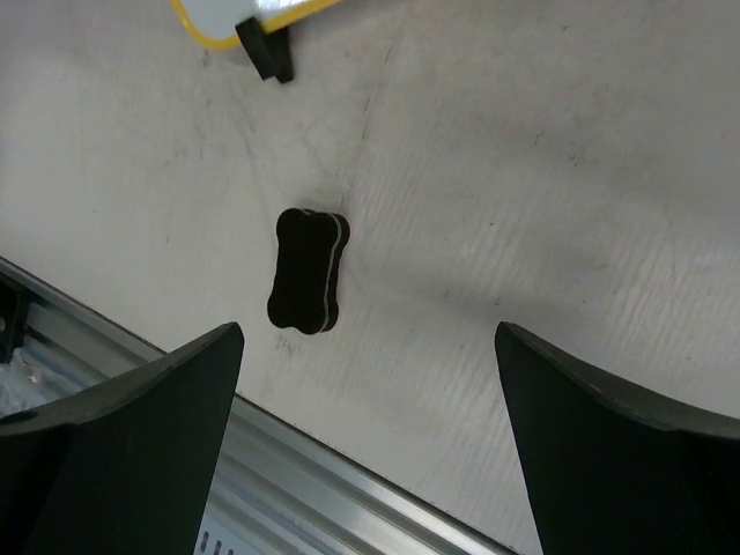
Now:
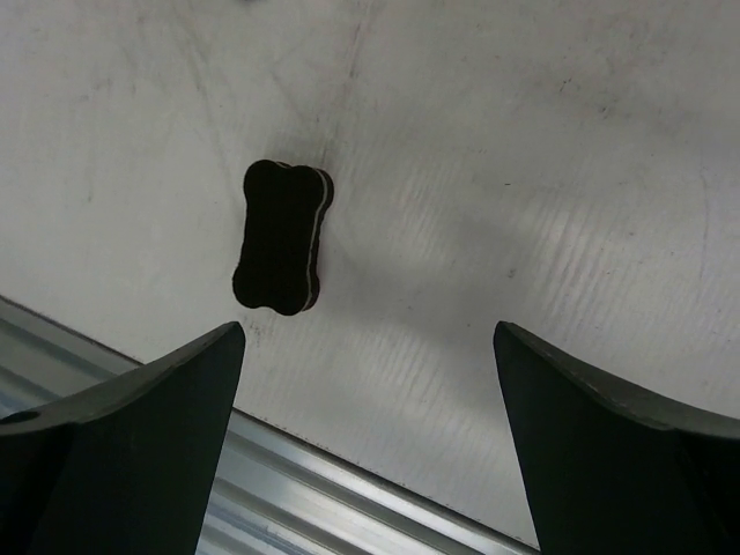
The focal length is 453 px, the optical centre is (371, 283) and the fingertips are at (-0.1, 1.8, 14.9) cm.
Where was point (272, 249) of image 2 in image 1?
[297, 279]
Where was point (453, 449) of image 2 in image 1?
[452, 457]
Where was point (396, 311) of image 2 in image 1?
[400, 333]
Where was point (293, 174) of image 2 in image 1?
[313, 219]
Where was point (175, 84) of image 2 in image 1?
[231, 150]
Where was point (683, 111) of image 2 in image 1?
[645, 157]
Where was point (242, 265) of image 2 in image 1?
[274, 293]
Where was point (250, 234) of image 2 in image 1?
[280, 267]
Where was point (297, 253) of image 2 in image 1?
[316, 283]
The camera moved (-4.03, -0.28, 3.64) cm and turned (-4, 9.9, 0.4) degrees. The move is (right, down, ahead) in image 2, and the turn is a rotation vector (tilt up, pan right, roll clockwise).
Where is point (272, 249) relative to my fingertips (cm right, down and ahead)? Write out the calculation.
Same point in image 1: (297, 279)
Lens distortion: small
Without the rotation = (297, 279) rotated by (4, -9.9, -0.4) degrees = (213, 247)
Disparity in x = 213 - 272 = -59 px
Pixels from centre = 213 - 371 = -158 px
Depth = (focal length * move right - pixels from centre * move ahead) / disparity = (453 * (-4.03) - (-158) * 3.64) / (-59) = (-1825.59 - (-575.12)) / (-59) = -1250.47 / (-59) = 21.2 cm
Right of the camera = (x - centre x) * depth / focal length = (272 - 371) * 21.2 / 453 = -4.6 cm
Down from the camera = (y - centre y) * depth / focal length = (249 - 283) * 21.2 / 453 = -1.6 cm
From the fingertips = (right, down, depth) - fingertips = (-4.6, -1.6, 21.2) - (-0.1, 1.8, 14.9) = (-4.5, -3.4, 6.3) cm
Would closing now pinch that exact spot? no
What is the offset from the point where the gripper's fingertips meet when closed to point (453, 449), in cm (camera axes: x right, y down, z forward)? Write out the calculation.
Same point in image 1: (452, 457)
Lens distortion: small
Without the rotation = (452, 457) rotated by (4, -9.9, -0.4) degrees = (373, 419)
Disparity in x = 373 - 453 = -80 px
Pixels from centre = 373 - 371 = 2 px
Depth = (focal length * move right - pixels from centre * move ahead) / disparity = (453 * (-4.03) - 2 * 3.64) / (-80) = (-1825.59 - 7.28) / (-80) = -1832.87 / (-80) = 22.9 cm
Right of the camera = (x - centre x) * depth / focal length = (453 - 371) * 22.9 / 453 = 4.1 cm
Down from the camera = (y - centre y) * depth / focal length = (449 - 283) * 22.9 / 453 = 8.4 cm
From the fingertips = (right, down, depth) - fingertips = (4.1, 8.4, 22.9) - (-0.1, 1.8, 14.9) = (4.2, 6.6, 8.0) cm
Would closing now pinch that exact spot? no
